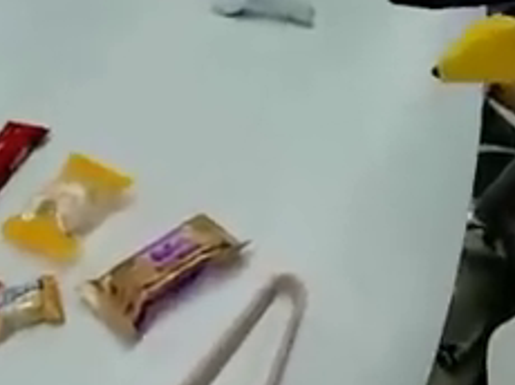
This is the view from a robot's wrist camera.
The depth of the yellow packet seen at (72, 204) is 26 centimeters.
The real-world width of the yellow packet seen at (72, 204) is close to 4 centimeters.
